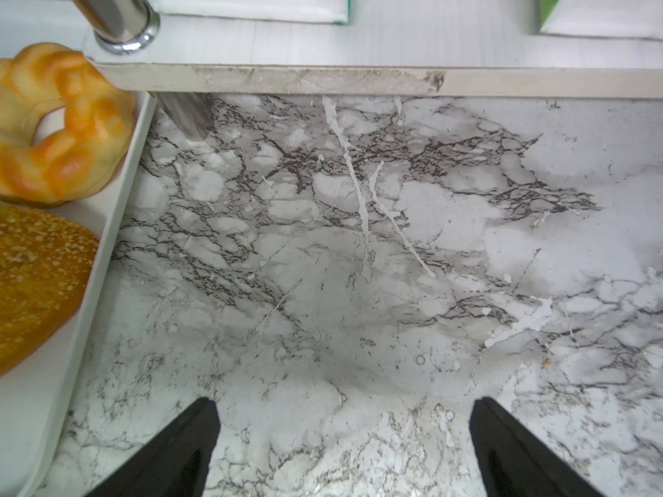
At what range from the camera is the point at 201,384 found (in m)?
0.15

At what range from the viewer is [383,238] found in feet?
0.55

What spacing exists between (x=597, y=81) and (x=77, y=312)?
28.9 centimetres

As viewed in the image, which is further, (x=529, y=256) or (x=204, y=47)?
(x=529, y=256)

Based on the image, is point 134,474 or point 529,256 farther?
point 529,256

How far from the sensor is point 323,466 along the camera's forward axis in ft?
0.47

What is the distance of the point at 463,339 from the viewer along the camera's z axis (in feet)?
0.51

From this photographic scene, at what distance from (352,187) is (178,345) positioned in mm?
135

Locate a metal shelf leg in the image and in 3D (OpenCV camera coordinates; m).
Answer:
[121, 21], at (-0.091, -0.093, 0.124)

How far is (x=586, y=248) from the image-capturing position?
161 mm

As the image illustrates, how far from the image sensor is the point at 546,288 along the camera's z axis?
0.517ft

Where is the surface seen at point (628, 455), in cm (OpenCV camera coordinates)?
(15.3, 10.0, 13.8)

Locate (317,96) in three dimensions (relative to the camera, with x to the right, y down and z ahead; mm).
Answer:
(-9, -98, 193)

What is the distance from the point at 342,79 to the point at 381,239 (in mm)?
83

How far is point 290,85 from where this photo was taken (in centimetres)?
13.4

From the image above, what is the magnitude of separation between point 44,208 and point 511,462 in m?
0.26

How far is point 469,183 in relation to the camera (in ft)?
0.57

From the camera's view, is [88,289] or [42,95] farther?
[42,95]
